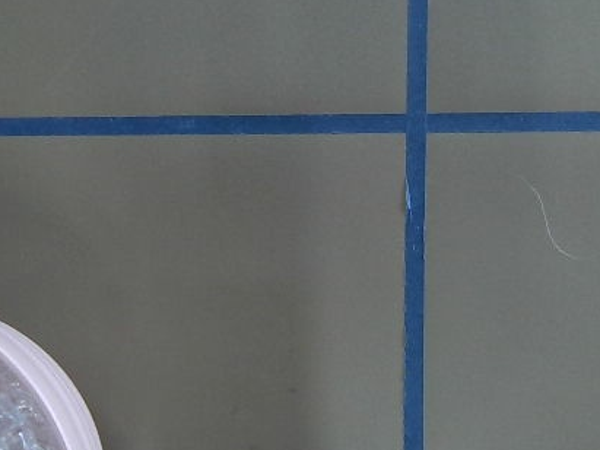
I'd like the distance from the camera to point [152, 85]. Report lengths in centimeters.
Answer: 36.3 cm
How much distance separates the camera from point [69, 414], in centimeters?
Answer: 28.0 cm
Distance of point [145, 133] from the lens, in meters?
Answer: 0.363 m
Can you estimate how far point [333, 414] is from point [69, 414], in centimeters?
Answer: 13.6 cm
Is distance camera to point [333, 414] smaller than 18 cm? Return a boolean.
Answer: False
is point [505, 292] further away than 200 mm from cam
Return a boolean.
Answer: True
